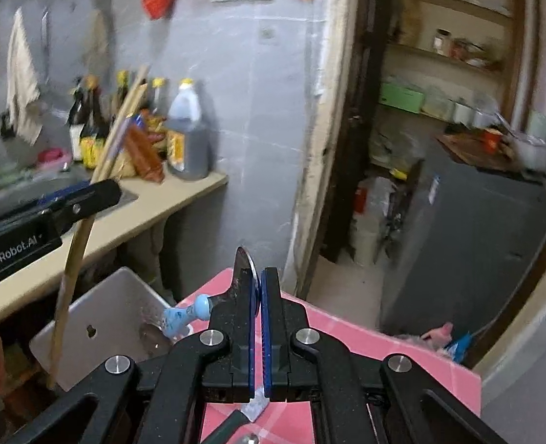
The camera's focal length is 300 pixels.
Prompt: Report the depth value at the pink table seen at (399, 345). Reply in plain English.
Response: Its depth is about 0.382 metres.

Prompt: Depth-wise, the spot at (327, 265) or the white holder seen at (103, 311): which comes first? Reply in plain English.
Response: It's the white holder seen at (103, 311).

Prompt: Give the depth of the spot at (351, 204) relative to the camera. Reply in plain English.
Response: Roughly 1.533 metres.

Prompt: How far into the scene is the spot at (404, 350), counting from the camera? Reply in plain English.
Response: Close to 0.373 metres.

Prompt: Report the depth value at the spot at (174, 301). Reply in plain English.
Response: 1.131 metres from the camera.

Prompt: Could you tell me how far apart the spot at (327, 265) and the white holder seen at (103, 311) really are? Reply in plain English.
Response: It comes to 1.538 metres.

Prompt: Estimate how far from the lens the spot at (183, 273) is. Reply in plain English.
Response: It's 1.080 metres away.

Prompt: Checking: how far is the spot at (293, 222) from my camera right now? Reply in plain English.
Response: I'd say 0.771 metres.

